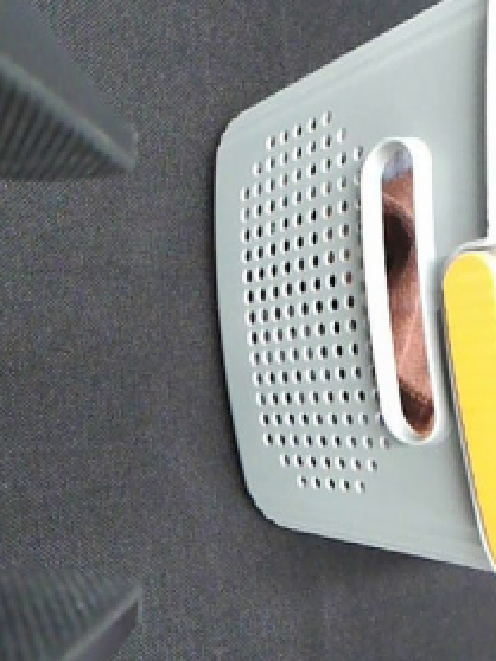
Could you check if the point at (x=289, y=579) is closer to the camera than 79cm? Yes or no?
Yes
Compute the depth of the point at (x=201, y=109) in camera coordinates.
45cm
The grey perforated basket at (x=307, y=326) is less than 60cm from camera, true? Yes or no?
Yes
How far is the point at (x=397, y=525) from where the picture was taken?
35cm
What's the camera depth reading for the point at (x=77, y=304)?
40cm
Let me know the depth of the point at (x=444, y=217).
30cm
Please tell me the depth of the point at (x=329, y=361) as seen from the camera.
37cm
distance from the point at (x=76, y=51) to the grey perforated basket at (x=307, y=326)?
17cm
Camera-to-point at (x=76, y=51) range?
41cm
